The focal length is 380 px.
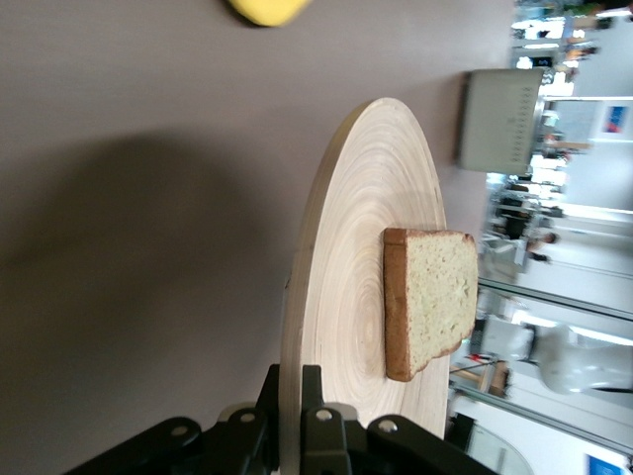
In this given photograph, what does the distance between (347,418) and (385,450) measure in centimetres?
2.5

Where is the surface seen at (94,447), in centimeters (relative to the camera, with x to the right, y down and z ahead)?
(-15.6, 14.3, 26.4)

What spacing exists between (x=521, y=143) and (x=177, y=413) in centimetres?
89.3

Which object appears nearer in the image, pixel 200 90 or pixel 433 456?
pixel 433 456

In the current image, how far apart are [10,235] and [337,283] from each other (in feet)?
0.577

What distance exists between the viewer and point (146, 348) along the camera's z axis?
0.936 feet

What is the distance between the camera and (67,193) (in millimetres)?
218

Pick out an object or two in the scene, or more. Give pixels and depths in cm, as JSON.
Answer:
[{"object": "plate", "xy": [337, 297], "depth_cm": 22.1}, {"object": "bread", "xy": [436, 297], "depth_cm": 29.6}]

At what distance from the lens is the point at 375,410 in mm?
263

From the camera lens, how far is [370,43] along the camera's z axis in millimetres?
493

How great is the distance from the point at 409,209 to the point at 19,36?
0.826ft

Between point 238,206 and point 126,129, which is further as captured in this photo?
point 238,206

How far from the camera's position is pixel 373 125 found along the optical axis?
22.2 cm

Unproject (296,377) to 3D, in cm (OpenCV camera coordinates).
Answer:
(-0.8, 4.7, 13.3)

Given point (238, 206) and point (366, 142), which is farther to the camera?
point (238, 206)

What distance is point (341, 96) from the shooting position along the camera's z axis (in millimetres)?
458

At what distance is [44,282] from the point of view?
216 millimetres

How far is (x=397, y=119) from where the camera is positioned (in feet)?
0.804
